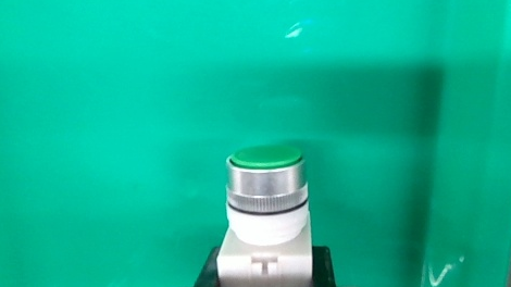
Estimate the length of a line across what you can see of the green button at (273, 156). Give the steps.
Actual size ≈ 2.4 cm
Endpoints: (230, 160), (301, 155)
Size in the image = √((301 − 230)² + (160 − 155)²) = 71 px
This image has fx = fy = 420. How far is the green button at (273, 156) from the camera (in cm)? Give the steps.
Depth = focal length × actual size ÷ size in the image = 420 × 2.4 ÷ 71 = 14.2 cm
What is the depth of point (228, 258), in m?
0.135
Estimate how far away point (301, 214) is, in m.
0.145
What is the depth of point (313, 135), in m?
0.180
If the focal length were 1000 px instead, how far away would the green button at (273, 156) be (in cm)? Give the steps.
Depth = focal length × actual size ÷ size in the image = 1000 × 2.4 ÷ 71 = 33.8 cm
